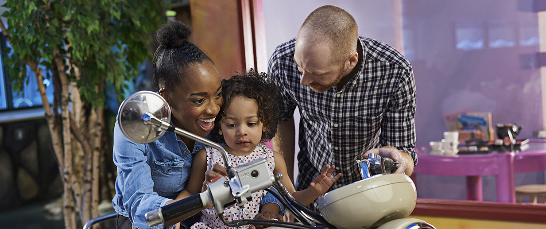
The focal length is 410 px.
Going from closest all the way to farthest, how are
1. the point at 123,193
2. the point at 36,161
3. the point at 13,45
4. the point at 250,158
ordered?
the point at 123,193 < the point at 250,158 < the point at 13,45 < the point at 36,161

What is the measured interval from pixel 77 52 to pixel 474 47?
8.36ft

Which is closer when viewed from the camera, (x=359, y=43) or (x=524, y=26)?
(x=359, y=43)

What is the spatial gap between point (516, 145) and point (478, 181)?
33cm

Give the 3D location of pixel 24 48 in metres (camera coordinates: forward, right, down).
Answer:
(2.49, -1.49, -0.40)

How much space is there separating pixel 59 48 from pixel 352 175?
209cm

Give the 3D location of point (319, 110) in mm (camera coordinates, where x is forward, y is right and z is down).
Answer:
(1779, 198, -15)

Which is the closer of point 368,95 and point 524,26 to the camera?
point 368,95

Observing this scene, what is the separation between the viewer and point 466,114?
2.88 m

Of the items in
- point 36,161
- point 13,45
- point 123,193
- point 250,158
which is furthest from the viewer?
point 36,161

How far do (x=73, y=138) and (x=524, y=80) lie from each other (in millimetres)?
3781

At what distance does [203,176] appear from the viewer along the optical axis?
134 cm

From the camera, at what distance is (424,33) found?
291 centimetres

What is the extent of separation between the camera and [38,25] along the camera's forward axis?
2.44 metres

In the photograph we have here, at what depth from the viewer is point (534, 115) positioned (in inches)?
104

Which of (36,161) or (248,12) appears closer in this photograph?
(248,12)

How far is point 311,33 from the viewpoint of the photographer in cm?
146

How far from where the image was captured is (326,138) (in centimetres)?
179

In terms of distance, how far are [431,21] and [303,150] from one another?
1550mm

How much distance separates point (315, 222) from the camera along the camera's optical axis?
95cm

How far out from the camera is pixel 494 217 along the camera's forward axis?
7.96 feet

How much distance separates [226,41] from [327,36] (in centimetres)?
142

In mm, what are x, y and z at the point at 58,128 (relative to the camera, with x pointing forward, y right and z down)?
(2860, -1479, 95)
